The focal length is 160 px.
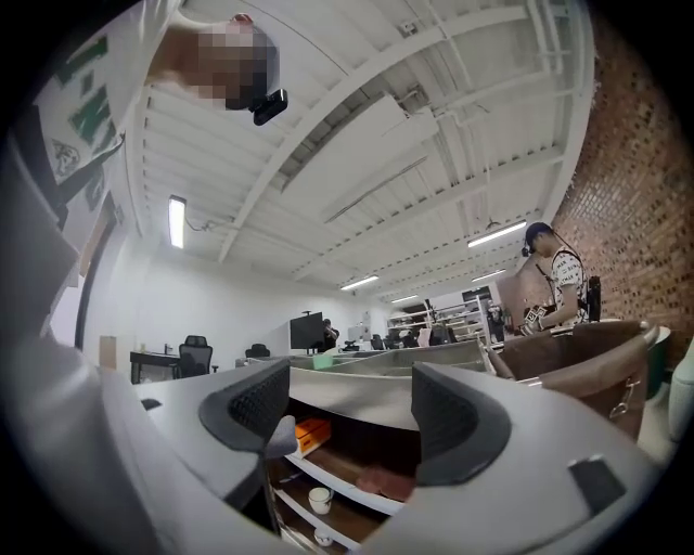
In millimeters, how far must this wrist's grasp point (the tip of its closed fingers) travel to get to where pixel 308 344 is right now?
3617

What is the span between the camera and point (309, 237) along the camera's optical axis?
2922 mm

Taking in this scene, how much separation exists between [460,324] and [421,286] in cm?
186.0

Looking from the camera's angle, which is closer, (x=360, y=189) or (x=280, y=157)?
(x=280, y=157)

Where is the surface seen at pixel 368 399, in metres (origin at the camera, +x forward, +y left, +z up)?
(0.220, -0.030, -0.187)

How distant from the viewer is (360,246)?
3.006 m

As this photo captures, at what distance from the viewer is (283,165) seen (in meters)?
1.530

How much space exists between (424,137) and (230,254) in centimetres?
381.0

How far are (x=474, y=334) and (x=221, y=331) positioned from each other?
702.9 centimetres

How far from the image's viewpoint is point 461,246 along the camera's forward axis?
334.2 centimetres

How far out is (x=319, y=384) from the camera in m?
0.294

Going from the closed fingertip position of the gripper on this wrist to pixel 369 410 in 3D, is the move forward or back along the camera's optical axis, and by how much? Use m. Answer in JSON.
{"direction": "forward", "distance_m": 0.107}

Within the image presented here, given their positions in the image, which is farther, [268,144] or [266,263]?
[266,263]

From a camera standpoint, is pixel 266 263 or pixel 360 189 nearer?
pixel 360 189

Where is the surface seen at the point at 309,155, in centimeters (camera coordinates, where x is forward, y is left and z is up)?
(135.4, 38.5, 121.5)

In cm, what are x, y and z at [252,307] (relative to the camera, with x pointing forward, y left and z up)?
(328.0, 213.8, -61.7)

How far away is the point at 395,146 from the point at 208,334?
13.004 feet

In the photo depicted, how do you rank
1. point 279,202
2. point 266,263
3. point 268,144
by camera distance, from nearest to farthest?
point 268,144, point 279,202, point 266,263

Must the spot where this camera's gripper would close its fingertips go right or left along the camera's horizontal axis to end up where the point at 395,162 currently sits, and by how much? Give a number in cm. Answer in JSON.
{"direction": "right", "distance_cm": 44.4}

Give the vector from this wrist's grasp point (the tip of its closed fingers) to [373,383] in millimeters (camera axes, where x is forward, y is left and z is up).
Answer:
(117, -44, -105)

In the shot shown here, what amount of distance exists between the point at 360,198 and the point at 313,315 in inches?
97.49

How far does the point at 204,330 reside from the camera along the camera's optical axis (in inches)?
94.68

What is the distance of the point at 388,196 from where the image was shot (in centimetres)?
214.0

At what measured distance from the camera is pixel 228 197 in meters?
1.789

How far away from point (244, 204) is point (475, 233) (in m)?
4.382

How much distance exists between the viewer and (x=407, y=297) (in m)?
5.271

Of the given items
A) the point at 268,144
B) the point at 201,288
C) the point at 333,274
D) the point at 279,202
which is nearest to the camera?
the point at 268,144
